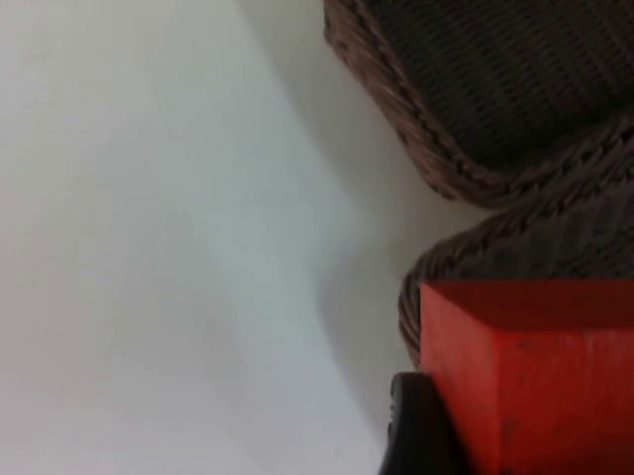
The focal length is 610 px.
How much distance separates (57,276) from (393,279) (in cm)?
17.3

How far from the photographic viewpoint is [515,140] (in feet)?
1.172

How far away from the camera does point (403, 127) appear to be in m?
0.298

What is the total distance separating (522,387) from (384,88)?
0.770ft

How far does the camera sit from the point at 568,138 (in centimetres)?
35.9

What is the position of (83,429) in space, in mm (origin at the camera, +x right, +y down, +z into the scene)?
(-109, 84, 282)

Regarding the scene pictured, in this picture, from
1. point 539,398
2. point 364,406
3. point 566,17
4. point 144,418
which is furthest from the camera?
point 566,17

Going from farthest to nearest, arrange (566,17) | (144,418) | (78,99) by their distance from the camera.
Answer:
(566,17) > (78,99) > (144,418)

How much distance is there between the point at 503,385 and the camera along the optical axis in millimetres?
81

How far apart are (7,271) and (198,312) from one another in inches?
3.66

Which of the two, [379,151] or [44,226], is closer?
[44,226]

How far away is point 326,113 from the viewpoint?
1.179 feet

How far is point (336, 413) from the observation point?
30.7cm

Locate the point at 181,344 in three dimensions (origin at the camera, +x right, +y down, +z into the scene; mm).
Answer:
(-69, 48, 302)

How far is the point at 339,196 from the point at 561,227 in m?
0.118

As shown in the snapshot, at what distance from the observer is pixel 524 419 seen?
0.266ft

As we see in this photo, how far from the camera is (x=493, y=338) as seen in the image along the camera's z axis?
81mm

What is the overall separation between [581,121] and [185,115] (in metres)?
0.235

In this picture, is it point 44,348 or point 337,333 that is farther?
point 337,333

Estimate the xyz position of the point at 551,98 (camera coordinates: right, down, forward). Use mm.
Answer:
(140, -91, 371)

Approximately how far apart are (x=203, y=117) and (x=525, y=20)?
0.703ft

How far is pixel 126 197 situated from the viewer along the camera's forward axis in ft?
1.050
